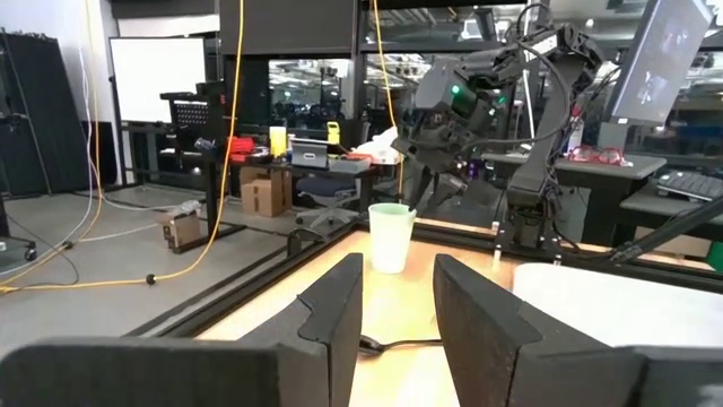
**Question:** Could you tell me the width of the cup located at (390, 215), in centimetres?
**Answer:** Somewhere near 6.7 centimetres.

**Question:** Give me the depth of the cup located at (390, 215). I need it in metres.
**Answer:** Its depth is about 0.603 metres.

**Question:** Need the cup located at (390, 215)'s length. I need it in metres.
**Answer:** I make the cup located at (390, 215) about 0.124 metres.

